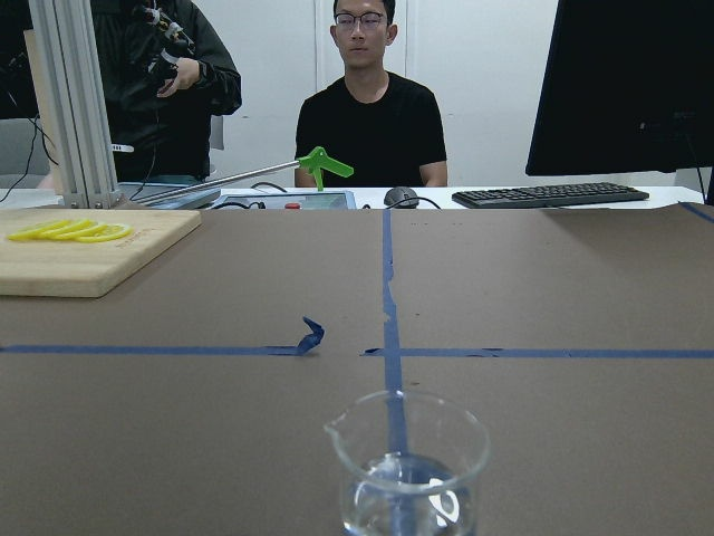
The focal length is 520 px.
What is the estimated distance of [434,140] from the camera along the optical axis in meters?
1.60

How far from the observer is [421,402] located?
285 millimetres

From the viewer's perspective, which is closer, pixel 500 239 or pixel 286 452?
pixel 286 452

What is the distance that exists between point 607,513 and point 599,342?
0.16m

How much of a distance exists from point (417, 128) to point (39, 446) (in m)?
1.46

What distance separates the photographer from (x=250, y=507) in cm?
21.5

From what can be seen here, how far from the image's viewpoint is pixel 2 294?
0.43 meters

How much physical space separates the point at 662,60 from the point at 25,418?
0.85 meters

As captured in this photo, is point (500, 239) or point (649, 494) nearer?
point (649, 494)

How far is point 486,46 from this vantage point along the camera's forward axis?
2.43 metres

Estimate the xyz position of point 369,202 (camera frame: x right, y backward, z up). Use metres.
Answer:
(0.027, -1.223, 0.151)

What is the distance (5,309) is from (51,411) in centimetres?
17.3

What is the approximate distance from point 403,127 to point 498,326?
1.29 metres

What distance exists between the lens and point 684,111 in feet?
2.56

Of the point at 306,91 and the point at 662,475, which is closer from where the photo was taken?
the point at 662,475

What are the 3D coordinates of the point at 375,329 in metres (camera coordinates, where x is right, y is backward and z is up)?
(0.012, -0.370, -0.046)

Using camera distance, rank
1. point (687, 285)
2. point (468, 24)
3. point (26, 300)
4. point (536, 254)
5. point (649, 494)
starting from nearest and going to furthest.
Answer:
point (649, 494), point (26, 300), point (687, 285), point (536, 254), point (468, 24)

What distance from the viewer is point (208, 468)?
238mm

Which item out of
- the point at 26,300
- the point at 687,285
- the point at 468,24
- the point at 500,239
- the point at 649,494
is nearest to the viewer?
the point at 649,494

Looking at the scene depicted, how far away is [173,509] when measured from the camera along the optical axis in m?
0.21

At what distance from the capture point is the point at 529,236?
0.59 metres

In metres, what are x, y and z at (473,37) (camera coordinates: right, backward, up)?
(0.539, -2.415, 1.071)

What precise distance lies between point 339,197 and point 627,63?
0.60m
